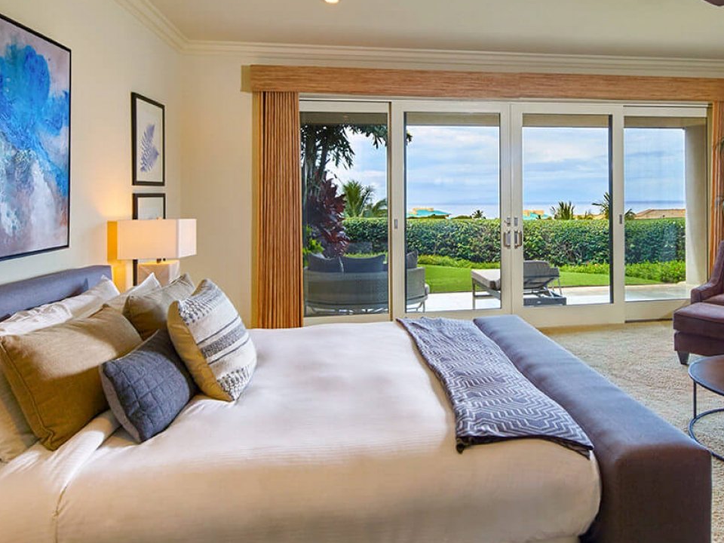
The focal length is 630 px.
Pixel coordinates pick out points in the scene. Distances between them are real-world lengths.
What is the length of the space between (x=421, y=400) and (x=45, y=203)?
2.01 meters

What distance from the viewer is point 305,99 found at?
5.47m

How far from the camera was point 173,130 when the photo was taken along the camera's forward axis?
5.15 metres

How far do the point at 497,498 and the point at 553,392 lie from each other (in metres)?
0.65

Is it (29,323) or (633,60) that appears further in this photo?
(633,60)

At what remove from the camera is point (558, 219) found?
5.71 m

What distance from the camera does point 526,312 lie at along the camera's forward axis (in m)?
5.70

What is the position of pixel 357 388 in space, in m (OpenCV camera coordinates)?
(-0.01, 0.40, 2.18)

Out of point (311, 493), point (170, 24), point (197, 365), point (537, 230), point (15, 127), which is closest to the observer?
point (311, 493)

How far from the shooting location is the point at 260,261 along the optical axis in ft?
17.8

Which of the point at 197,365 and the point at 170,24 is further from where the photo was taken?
the point at 170,24

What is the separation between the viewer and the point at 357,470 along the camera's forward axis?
1588mm

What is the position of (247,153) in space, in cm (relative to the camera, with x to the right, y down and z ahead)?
(-92, -98, 543)

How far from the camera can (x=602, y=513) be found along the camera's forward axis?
5.19ft

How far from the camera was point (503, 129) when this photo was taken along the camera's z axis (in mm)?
5577

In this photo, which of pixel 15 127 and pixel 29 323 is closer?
pixel 29 323

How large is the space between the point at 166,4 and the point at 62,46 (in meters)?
1.27

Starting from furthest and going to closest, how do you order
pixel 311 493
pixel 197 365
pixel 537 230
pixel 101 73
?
pixel 537 230
pixel 101 73
pixel 197 365
pixel 311 493

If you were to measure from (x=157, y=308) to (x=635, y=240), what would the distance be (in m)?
4.69

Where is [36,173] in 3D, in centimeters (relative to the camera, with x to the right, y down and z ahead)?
(-137, -42, 294)

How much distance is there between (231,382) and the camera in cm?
221

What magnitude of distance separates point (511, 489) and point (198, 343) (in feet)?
3.82

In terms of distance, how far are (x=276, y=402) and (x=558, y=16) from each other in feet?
11.8
